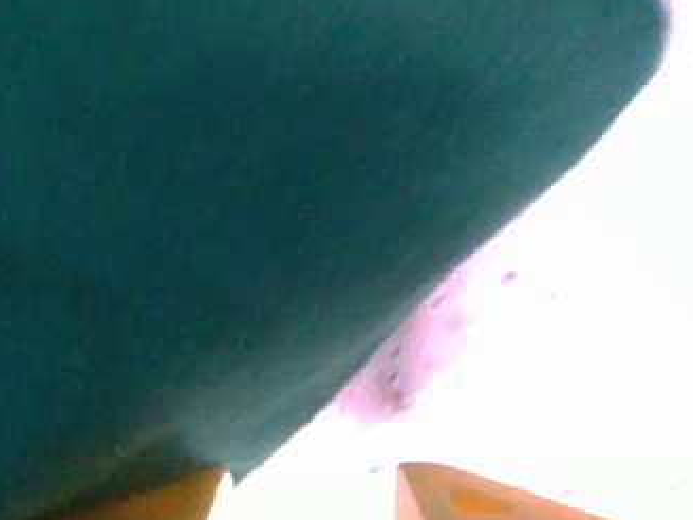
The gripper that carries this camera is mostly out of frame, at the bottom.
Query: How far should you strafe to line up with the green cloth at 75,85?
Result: It comes to 0.025 m left.
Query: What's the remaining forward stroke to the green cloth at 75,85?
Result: Roughly 0.012 m.
